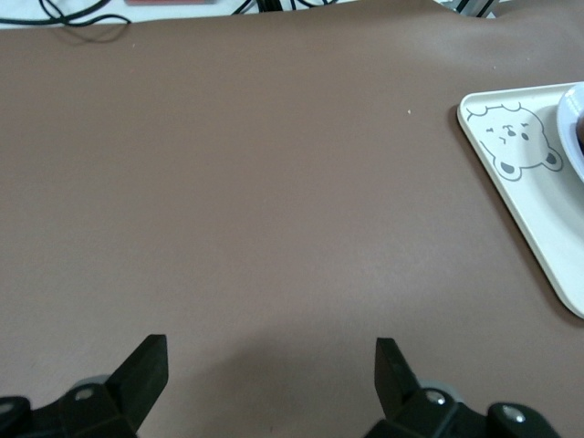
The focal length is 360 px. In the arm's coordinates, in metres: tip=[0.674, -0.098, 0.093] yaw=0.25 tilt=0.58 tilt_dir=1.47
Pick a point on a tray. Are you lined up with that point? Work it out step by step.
Tray: at (509, 127)
Going straight down, the gripper lands at: (251, 370)
Offset right in the picture ≈ 0.297 m
Offset up in the picture ≈ 0.266 m
Picture right, in the arm's axes = (cos(yaw), sin(yaw)) = (cos(0.25), sin(0.25)) = (0.969, 0.247)
Picture up, in the arm's axes = (-sin(yaw), cos(yaw)) = (-0.247, 0.969)
Move = offset right * picture right + offset up * picture up = 0.297 * (0.969, 0.247) + 0.266 * (-0.247, 0.969) = (0.222, 0.331) m
Goal = tip + move = (0.674, -0.098) + (0.222, 0.331) = (0.896, 0.233) m
Distance to move = sqrt(0.222^2 + 0.331^2) = 0.399 m
Lined up (within 0.02 m)? 0.399 >= 0.02, so no
